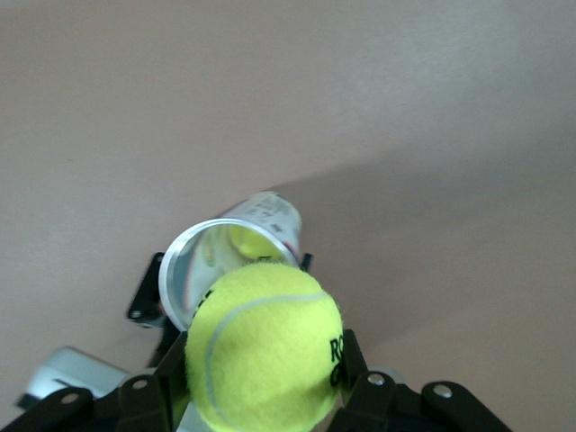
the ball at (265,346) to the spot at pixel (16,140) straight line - 419 millimeters
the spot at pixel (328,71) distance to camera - 365 millimeters
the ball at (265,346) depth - 129 millimeters
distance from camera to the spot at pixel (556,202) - 376 millimeters
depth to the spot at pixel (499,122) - 366 millimeters
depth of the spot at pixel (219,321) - 135 millimeters
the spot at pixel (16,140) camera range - 389 millimeters
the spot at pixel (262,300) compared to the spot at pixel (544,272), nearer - The spot at pixel (262,300)
